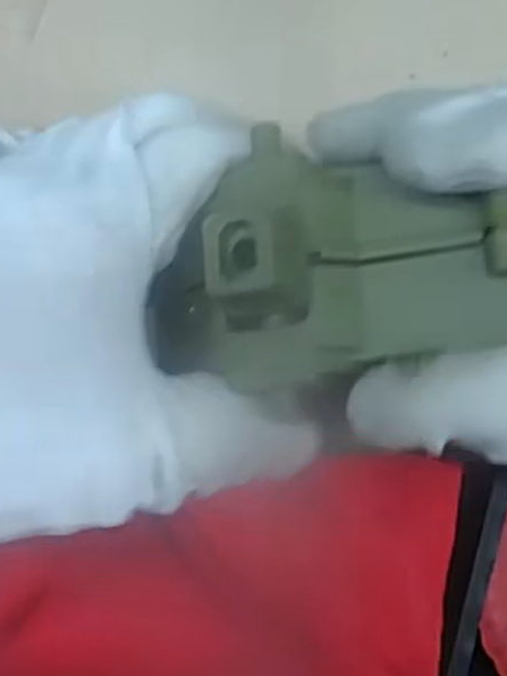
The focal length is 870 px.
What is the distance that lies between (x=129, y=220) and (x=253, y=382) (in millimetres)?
46

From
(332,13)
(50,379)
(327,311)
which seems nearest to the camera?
(50,379)

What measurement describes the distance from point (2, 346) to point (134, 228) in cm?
3.6

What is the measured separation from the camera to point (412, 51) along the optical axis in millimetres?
320

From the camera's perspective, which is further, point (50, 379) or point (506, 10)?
point (506, 10)

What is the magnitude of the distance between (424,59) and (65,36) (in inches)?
5.13

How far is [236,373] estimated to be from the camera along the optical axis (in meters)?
0.195

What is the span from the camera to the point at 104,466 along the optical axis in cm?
17.3

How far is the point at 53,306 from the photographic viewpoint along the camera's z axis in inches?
6.56

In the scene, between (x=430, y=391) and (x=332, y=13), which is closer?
(x=430, y=391)

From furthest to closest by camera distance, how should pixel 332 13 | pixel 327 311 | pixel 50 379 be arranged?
pixel 332 13 → pixel 327 311 → pixel 50 379

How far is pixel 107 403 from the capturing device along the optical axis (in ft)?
0.567

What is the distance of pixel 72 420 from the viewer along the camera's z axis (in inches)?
6.63

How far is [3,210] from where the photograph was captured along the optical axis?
17.2 cm

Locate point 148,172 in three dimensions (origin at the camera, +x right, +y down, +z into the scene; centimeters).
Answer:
(-2.3, -3.5, 18.4)

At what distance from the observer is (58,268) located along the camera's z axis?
167mm

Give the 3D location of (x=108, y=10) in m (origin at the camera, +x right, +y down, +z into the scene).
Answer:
(-0.052, -0.116, 0.302)

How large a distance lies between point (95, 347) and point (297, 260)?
1.90 inches

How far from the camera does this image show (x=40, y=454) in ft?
0.548

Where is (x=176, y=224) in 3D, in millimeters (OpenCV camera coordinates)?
(-17, -25, 189)

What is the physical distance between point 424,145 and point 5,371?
0.091 meters
